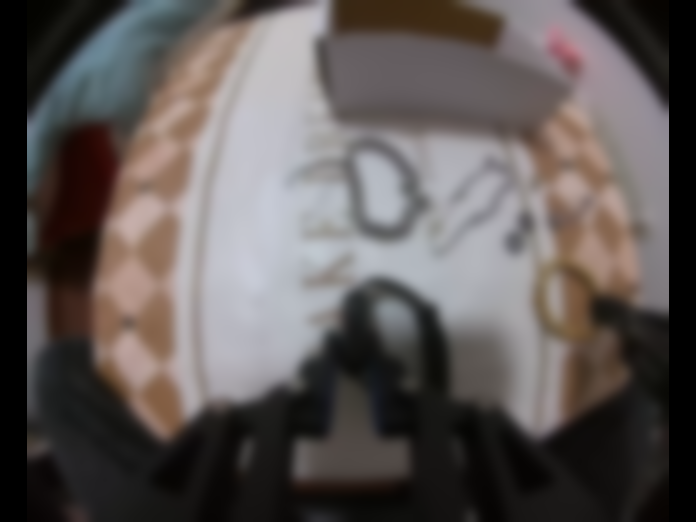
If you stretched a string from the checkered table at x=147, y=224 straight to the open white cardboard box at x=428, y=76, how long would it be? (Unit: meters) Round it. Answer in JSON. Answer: {"result_m": 0.23}
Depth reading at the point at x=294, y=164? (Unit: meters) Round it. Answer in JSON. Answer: {"result_m": 0.15}
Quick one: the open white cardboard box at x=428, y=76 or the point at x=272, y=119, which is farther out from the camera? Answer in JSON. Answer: {"result": "point at x=272, y=119"}
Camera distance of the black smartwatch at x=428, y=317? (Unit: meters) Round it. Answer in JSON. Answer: {"result_m": 0.12}
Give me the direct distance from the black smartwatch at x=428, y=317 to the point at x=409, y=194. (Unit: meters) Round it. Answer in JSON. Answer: {"result_m": 0.07}
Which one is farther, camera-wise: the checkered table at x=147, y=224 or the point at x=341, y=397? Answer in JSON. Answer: {"result": "checkered table at x=147, y=224"}
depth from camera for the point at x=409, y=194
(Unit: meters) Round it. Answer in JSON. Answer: {"result_m": 0.14}
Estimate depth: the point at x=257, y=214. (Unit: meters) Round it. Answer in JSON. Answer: {"result_m": 0.14}
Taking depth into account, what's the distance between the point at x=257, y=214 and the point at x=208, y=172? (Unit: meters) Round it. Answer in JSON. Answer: {"result_m": 0.06}
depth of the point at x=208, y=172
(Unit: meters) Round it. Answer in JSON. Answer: {"result_m": 0.15}
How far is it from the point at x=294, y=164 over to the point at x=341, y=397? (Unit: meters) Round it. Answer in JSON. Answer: {"result_m": 0.15}
